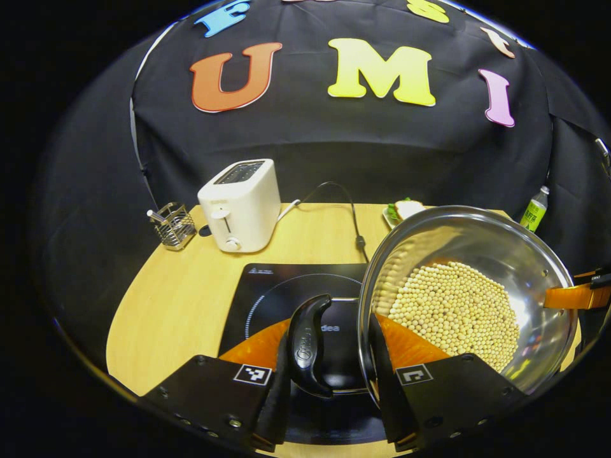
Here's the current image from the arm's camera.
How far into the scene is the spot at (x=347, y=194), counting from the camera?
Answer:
24.8 inches, roughly.
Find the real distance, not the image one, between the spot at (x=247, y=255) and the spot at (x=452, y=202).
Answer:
Roughly 28.6 inches.
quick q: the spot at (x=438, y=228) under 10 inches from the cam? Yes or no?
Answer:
Yes
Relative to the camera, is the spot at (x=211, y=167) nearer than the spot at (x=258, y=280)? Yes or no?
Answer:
No
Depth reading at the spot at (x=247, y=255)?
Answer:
Somewhere near 16.3 inches.
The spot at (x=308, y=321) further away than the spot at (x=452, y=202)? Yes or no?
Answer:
No
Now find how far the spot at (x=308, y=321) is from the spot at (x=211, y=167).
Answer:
About 25.3 inches apart.
